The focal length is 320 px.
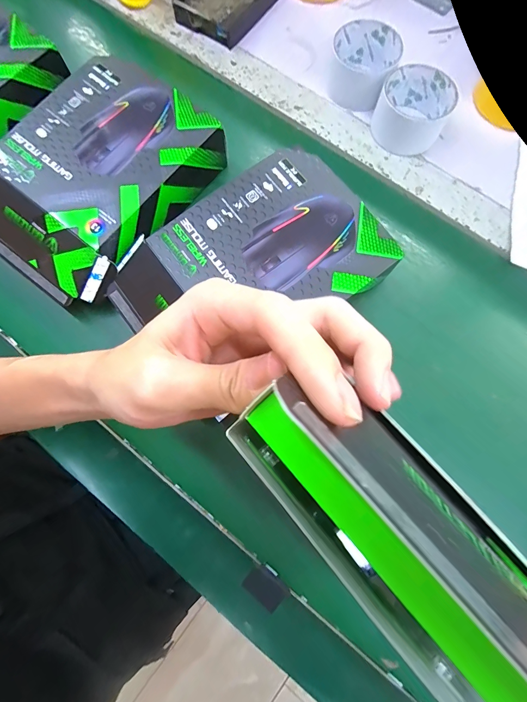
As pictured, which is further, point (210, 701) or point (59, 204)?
point (210, 701)

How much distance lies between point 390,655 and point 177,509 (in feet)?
0.703

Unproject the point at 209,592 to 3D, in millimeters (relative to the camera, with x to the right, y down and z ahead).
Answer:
(-46, 209, 274)

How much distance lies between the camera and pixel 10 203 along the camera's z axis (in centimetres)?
30.6

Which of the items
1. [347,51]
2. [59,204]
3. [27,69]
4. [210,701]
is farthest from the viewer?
[210,701]

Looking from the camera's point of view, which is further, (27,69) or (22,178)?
(27,69)

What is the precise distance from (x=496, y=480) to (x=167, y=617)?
39.7 centimetres

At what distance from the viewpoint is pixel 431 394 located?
1.036 feet

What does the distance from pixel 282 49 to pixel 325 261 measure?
0.337 m

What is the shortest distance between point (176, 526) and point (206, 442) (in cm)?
7.6

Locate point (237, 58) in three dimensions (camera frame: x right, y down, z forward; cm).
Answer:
(-3.4, -37.5, 40.7)

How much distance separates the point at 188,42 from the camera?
0.414 meters

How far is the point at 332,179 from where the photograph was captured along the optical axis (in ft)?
0.974

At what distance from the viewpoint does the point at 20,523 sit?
1.177ft

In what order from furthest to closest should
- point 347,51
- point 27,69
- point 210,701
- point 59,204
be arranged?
1. point 210,701
2. point 347,51
3. point 27,69
4. point 59,204

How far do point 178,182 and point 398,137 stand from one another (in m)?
0.256

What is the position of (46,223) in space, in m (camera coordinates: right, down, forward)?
(-0.204, -0.120, 0.298)

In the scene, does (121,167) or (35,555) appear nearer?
(121,167)

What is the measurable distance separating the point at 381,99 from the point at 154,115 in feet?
0.821

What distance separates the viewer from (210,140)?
32.1 centimetres

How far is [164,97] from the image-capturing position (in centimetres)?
31.8

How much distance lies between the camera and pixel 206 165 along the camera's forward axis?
33.5 centimetres

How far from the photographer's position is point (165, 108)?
0.317m
